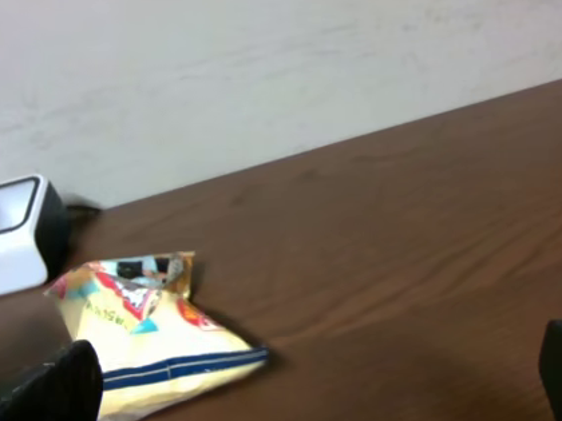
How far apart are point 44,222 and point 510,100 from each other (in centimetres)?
61.6

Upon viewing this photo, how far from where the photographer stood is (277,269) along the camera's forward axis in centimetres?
40.0

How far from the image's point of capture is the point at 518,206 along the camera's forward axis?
38.8cm

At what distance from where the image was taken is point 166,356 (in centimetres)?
27.2

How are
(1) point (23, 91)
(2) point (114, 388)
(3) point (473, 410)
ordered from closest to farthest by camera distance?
(3) point (473, 410), (2) point (114, 388), (1) point (23, 91)

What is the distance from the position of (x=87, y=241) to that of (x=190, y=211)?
0.13 m

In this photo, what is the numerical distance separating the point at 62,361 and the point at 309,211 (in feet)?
1.30

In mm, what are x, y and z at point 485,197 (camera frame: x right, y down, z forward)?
(200, -13, 414)

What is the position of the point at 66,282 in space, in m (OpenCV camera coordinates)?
(-0.164, 0.055, 0.341)

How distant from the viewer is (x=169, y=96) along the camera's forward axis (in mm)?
561

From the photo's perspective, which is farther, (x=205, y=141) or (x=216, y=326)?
(x=205, y=141)

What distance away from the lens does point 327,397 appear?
0.901 ft

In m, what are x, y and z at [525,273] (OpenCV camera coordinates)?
(0.186, 0.048, 0.318)

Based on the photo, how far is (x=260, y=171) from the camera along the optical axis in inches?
23.16

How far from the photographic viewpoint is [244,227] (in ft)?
1.56

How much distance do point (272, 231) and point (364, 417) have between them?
23.2 cm

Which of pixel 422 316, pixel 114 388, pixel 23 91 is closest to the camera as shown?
pixel 114 388

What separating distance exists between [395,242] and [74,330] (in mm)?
266

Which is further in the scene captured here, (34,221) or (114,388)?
(34,221)

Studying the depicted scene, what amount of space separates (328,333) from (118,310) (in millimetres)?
149

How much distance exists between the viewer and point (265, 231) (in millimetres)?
460

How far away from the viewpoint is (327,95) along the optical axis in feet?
1.91

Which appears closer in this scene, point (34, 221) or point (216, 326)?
point (216, 326)
